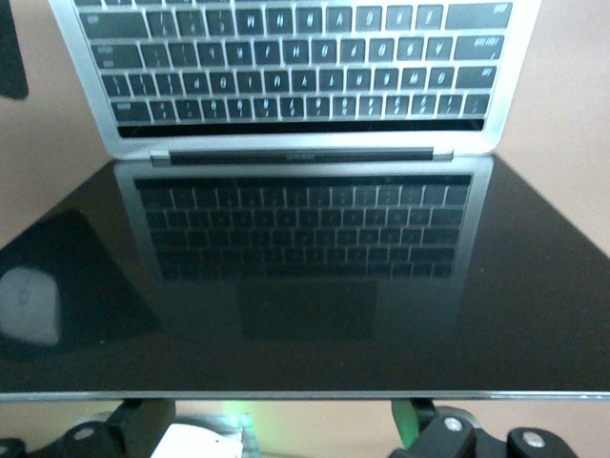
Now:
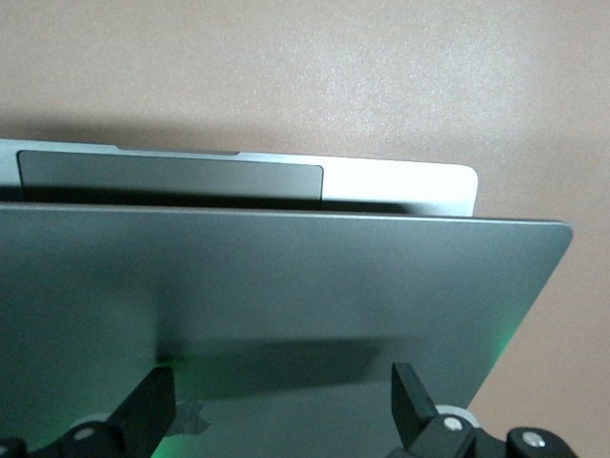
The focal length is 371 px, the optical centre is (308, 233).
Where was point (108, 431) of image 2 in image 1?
on the gripper
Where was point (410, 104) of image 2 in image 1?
out of view
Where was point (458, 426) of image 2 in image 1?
on the gripper
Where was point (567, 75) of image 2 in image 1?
out of view
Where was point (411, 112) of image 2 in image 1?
out of view
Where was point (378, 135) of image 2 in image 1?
out of view
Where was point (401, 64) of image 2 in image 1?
out of view
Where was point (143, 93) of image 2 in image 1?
out of view
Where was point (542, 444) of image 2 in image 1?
on the gripper
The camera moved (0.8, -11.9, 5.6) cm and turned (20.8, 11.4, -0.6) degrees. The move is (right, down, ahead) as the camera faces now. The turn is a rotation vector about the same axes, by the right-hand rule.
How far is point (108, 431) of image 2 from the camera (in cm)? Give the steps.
Match in image 1: it moves with the camera, so can't triangulate
Depth by eye ~ 10.5 cm
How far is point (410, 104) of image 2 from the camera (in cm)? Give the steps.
Match in image 1: out of view, so can't triangulate
Depth by eye ~ 18.6 cm
